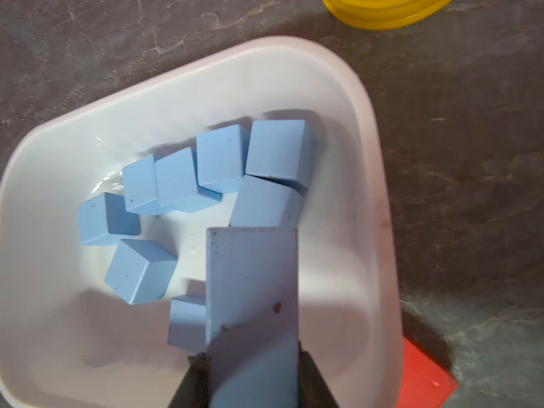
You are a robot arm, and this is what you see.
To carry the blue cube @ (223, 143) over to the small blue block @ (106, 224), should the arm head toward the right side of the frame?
no
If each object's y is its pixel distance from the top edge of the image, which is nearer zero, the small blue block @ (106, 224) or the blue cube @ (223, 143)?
the blue cube
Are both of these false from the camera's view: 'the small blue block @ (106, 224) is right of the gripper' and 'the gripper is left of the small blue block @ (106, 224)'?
yes
